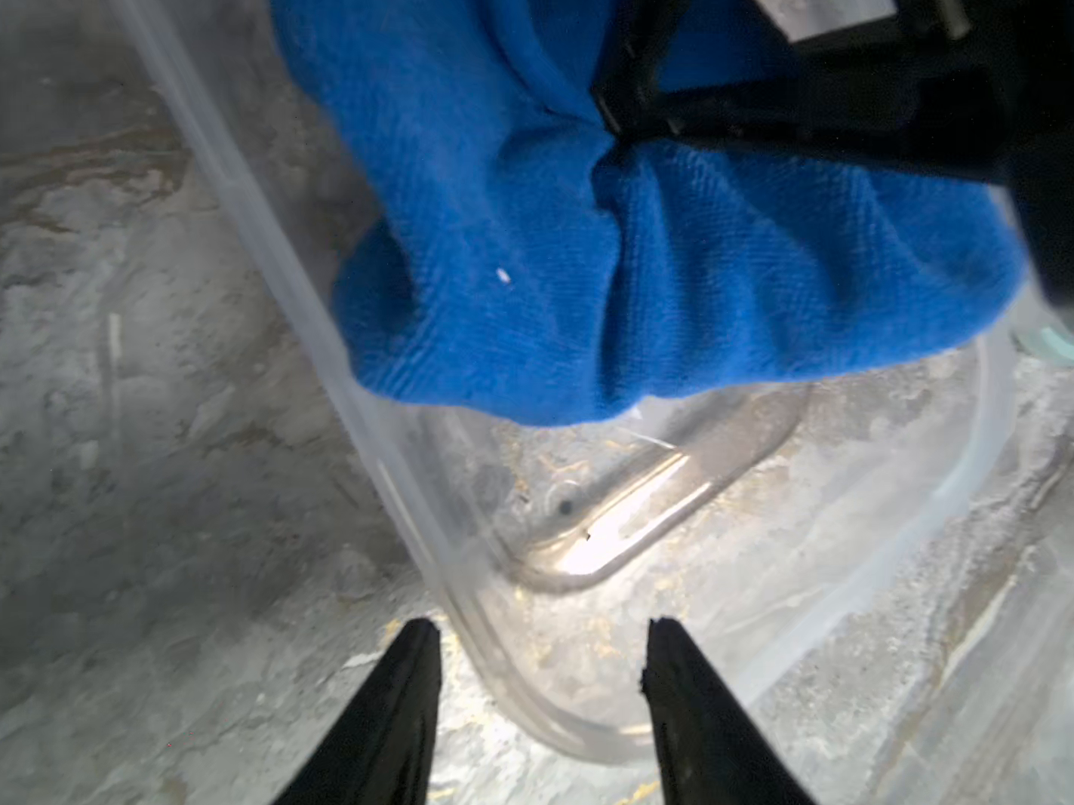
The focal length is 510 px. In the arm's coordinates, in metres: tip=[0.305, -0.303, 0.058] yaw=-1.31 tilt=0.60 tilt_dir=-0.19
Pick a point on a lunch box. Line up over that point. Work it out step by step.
Lunch box: at (586, 555)
Where the gripper would land: (499, 573)
Error right in the picture: about 0.026 m
Error up in the picture: about 0.003 m
Picture right, in the arm's axes = (cos(yaw), sin(yaw)) = (cos(-1.31), sin(-1.31)) = (0.258, -0.966)
Picture up, in the arm's axes = (-sin(yaw), cos(yaw)) = (0.966, 0.258)
Move = error right * picture right + error up * picture up = 0.026 * (0.258, -0.966) + 0.003 * (0.966, 0.258) = (0.010, -0.024) m
Target = tip + move = (0.305, -0.303) + (0.010, -0.024) = (0.315, -0.327) m
Length of the move = sqrt(0.010^2 + (-0.024)^2) = 0.026 m
Lined up before the move (within 0.02 m)? 0.026 >= 0.02, so no
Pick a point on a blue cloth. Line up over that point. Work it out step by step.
Blue cloth: at (538, 289)
Where the gripper would land: (499, 573)
Error right in the picture: about -0.002 m
Error up in the picture: about 0.065 m
Picture right, in the arm's axes = (cos(yaw), sin(yaw)) = (cos(-1.31), sin(-1.31)) = (0.258, -0.966)
Picture up, in the arm's axes = (-sin(yaw), cos(yaw)) = (0.966, 0.258)
Move = error right * picture right + error up * picture up = -0.002 * (0.258, -0.966) + 0.065 * (0.966, 0.258) = (0.062, 0.019) m
Target = tip + move = (0.305, -0.303) + (0.062, 0.019) = (0.367, -0.284) m
Length of the move = sqrt(0.062^2 + 0.019^2) = 0.065 m
Lined up before the move (within 0.02 m)? 0.065 >= 0.02, so no
